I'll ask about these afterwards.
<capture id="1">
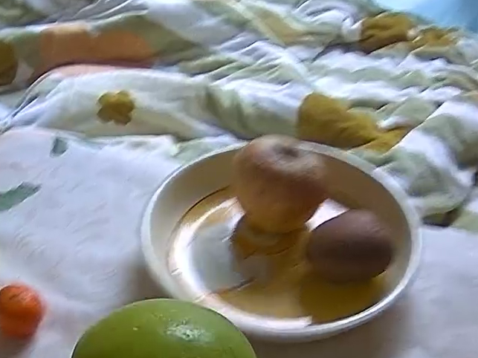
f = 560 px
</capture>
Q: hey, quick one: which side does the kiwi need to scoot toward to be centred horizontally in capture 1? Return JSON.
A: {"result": "left"}
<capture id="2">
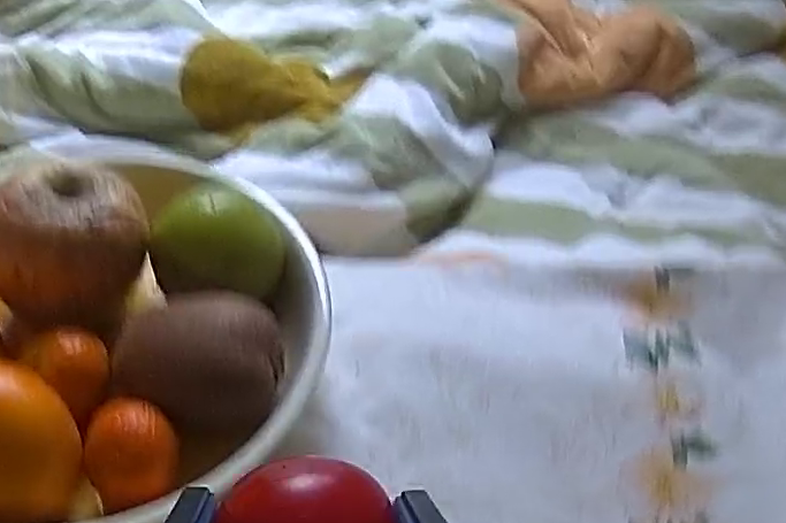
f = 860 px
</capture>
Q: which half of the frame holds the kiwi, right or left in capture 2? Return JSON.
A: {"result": "left"}
